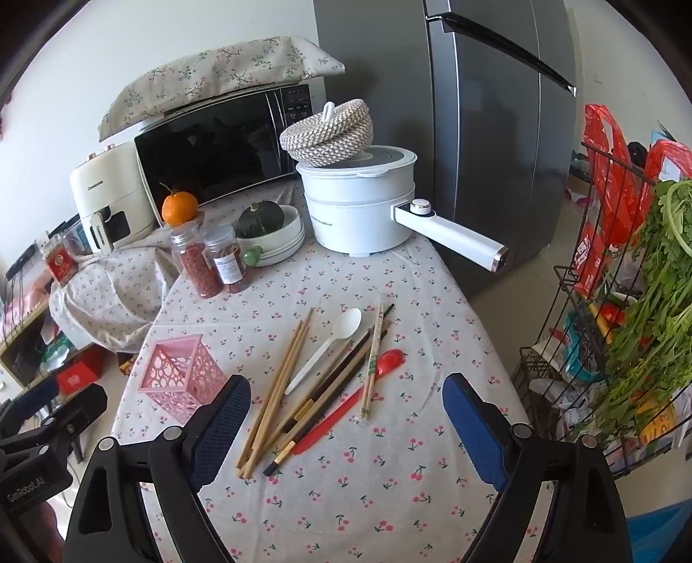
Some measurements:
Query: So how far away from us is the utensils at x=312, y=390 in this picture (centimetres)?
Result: roughly 31.6 centimetres
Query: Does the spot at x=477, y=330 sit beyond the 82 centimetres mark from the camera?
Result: no
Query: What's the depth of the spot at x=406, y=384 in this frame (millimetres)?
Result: roughly 312 millimetres
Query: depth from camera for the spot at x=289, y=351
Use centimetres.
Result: roughly 36.7 centimetres
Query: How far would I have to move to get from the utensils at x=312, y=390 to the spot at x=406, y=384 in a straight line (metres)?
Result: roughly 0.117 metres
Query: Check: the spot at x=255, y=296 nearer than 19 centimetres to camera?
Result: no
